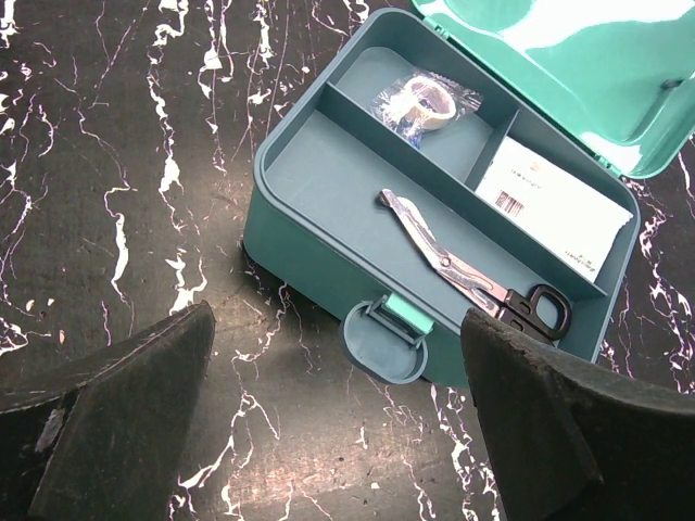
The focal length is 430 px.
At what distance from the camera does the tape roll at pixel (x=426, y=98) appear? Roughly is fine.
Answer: It's roughly 25 cm from the lens.
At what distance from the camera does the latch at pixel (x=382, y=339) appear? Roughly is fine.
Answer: It's roughly 22 cm from the lens.
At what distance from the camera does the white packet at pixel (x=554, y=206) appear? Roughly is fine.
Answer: It's roughly 27 cm from the lens.
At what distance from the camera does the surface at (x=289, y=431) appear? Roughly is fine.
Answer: It's roughly 30 cm from the lens.
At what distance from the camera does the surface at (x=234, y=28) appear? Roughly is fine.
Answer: It's roughly 37 cm from the lens.
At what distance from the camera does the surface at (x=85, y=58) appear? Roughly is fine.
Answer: It's roughly 32 cm from the lens.
